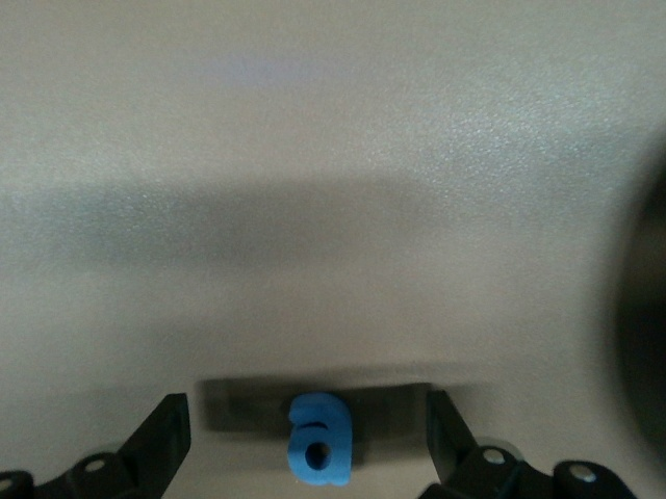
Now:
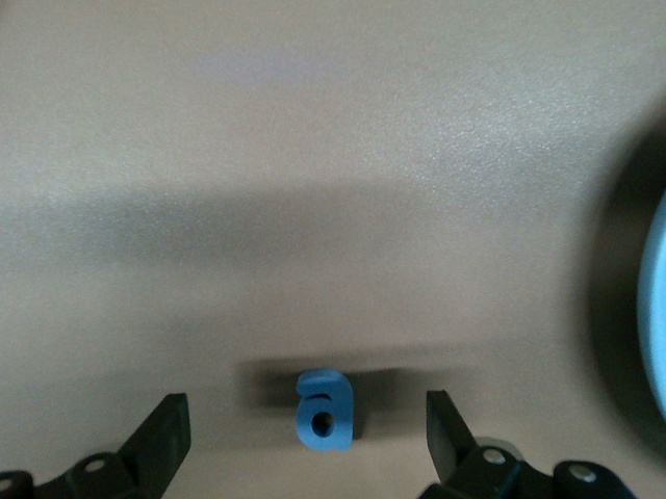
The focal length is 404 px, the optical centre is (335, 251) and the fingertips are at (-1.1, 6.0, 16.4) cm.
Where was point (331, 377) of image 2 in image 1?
[327, 403]
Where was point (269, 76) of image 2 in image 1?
[265, 71]
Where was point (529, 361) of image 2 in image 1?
[547, 385]
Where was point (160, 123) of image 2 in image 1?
[138, 115]
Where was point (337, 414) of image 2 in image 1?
[334, 444]
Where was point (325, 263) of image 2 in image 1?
[322, 276]
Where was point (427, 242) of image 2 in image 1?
[437, 254]
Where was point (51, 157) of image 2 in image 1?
[14, 153]
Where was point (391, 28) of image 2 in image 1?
[401, 12]
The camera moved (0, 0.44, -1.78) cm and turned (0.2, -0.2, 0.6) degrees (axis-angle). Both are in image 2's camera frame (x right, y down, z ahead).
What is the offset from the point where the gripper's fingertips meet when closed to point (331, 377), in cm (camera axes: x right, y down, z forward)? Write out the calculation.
Same point in image 1: (327, 403)
Lens distortion: small
With the camera's turn undone = (327, 403) rotated by (-0.2, 0.2, -0.6) degrees = (330, 405)
Disparity in y = 405 - 377 = 28 px
Pixels from centre = 405 - 251 = 154 px
Depth = (focal length * move down - pixels from centre * move ahead) / disparity = (404 * 0.44 - 154 * (-1.78)) / 28 = (177.76 - (-274.12)) / 28 = 451.88 / 28 = 16.1 cm
Right of the camera = (x - centre x) * depth / focal length = (331 - 335) * 16.1 / 404 = -0.2 cm
Down from the camera = (y - centre y) * depth / focal length = (377 - 251) * 16.1 / 404 = 5.0 cm
From the fingertips = (right, down, depth) - fingertips = (-0.2, 5.0, 16.1) - (-1.1, 6.0, 16.4) = (0.9, -1.0, -0.3) cm
Is that point where the fingertips would close? yes
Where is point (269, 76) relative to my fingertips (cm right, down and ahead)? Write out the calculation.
Same point in image 1: (265, 71)
Lens distortion: small
With the camera's turn undone = (265, 71) rotated by (-0.2, 0.2, -0.6) degrees = (265, 74)
Disparity in x = 265 - 269 = -4 px, too small to triangulate
Estimated depth ~ 15.1 cm
Right of the camera = (x - centre x) * depth / focal length = (269 - 335) * 15.1 / 404 = -2.5 cm
Down from the camera = (y - centre y) * depth / focal length = (76 - 251) * 15.1 / 404 = -6.5 cm
From the fingertips = (right, down, depth) - fingertips = (-2.5, -6.5, 15.1) - (-1.1, 6.0, 16.4) = (-1.4, -12.5, -1.3) cm
Is that point where the fingertips would close? no
